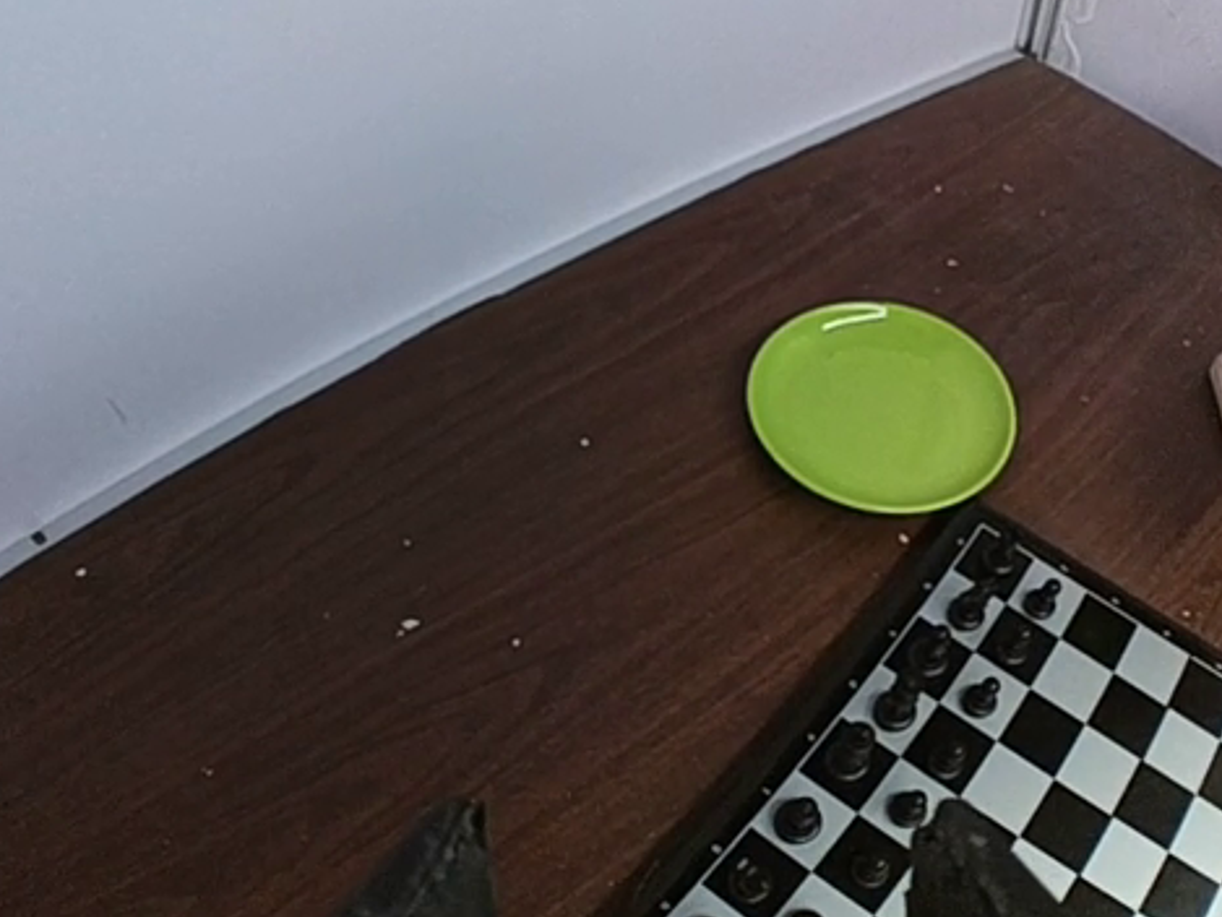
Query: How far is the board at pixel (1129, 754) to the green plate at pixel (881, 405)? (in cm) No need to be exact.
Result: 23
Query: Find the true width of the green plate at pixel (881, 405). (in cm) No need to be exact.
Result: 15
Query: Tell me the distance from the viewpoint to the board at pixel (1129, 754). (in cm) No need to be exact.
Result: 34
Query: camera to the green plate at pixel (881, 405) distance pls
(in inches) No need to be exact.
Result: 19
